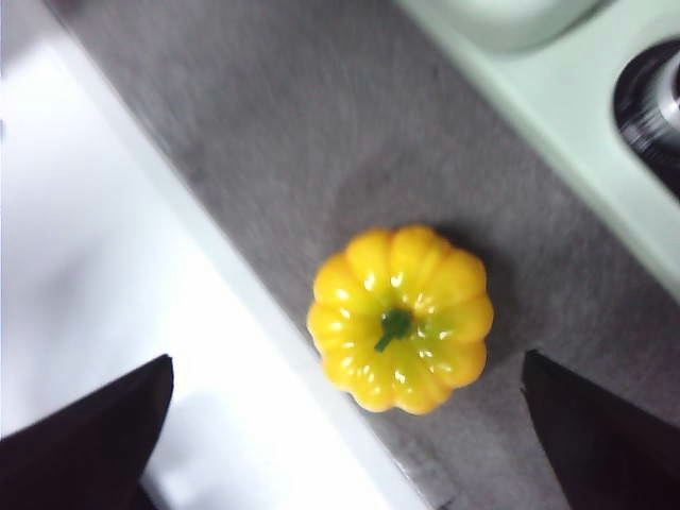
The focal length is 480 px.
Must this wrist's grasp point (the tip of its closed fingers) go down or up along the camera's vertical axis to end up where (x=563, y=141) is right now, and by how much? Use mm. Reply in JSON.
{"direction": "up", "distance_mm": 71}

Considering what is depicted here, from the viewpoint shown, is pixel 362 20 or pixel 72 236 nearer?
pixel 362 20

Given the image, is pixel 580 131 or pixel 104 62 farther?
pixel 104 62

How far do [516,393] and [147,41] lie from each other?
0.922 ft

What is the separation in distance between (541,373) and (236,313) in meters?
0.19

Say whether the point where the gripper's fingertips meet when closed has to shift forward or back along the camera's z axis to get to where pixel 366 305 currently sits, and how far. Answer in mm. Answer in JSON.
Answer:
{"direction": "forward", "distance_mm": 76}

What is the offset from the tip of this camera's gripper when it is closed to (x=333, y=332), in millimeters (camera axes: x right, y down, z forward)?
(-8, 3, 78)

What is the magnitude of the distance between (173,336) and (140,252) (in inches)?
2.08

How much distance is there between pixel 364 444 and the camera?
0.811 feet

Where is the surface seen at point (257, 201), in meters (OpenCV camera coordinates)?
(-0.050, -0.029, 0.264)

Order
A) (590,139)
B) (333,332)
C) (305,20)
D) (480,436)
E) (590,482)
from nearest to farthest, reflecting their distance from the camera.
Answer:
(590,482)
(590,139)
(333,332)
(480,436)
(305,20)

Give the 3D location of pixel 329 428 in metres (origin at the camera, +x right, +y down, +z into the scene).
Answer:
(-0.010, 0.092, 0.251)

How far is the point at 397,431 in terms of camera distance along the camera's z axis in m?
0.24

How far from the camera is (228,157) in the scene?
0.27 m

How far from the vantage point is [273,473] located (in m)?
0.26

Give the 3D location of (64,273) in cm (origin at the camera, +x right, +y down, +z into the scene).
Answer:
(-17.2, 1.2, 29.1)

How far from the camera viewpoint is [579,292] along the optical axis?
225mm

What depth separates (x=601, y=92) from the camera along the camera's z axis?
0.17 meters

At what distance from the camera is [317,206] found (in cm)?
25.6

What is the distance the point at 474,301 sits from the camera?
0.638 feet

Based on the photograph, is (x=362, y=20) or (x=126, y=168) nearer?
(x=362, y=20)

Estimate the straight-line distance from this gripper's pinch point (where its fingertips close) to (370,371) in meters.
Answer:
0.07

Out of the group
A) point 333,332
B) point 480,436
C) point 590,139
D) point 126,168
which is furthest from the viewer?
point 126,168

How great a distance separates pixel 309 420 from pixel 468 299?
0.378 feet

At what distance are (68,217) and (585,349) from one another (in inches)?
11.63

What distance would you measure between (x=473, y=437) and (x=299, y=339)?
3.94 inches

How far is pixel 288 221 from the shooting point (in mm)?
260
